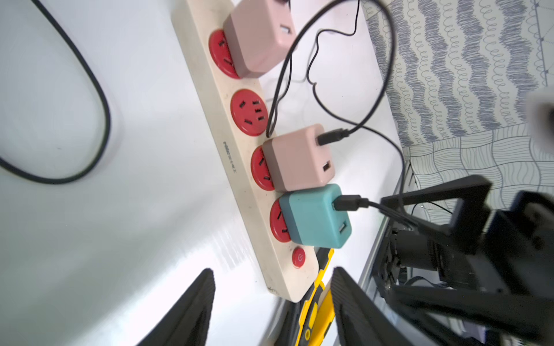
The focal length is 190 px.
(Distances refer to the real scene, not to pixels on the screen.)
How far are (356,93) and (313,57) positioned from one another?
0.447 feet

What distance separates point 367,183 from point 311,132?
270 millimetres

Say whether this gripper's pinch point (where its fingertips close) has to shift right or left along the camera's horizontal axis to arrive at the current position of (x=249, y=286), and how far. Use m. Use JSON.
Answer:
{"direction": "left", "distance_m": 0.020}

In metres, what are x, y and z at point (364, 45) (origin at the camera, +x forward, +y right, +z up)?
(0.445, 0.208, 0.265)

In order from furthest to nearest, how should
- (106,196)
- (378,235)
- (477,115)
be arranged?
1. (477,115)
2. (378,235)
3. (106,196)

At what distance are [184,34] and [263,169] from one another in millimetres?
112

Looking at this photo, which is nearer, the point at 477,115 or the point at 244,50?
the point at 244,50

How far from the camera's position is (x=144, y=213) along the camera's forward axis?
12.1 centimetres

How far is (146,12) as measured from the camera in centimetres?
13.9

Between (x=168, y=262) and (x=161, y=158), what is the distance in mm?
64

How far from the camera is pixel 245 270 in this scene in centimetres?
16.3

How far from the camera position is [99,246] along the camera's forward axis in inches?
4.14

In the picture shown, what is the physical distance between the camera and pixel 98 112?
113 millimetres

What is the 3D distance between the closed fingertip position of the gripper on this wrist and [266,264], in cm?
7.6

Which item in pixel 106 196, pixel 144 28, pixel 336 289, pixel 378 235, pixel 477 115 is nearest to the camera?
pixel 336 289

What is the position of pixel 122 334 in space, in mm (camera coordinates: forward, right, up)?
(106, -83, -86)

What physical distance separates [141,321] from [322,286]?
0.17 metres

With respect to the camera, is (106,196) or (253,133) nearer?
(106,196)

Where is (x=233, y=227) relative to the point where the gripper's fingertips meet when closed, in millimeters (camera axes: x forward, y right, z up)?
(66, -33, 4)

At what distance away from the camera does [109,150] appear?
0.11 meters

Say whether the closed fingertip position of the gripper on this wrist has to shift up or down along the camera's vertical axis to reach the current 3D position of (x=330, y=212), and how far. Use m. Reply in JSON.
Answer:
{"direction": "up", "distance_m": 0.023}

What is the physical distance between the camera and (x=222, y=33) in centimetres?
14.8

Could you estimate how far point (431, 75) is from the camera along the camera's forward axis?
1.528 ft

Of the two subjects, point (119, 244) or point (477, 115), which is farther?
point (477, 115)

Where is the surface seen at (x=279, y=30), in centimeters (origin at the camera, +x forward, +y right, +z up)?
(12.5, 0.4, 8.4)

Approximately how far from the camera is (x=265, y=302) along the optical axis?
0.17 meters

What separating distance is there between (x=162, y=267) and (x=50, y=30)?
0.14 metres
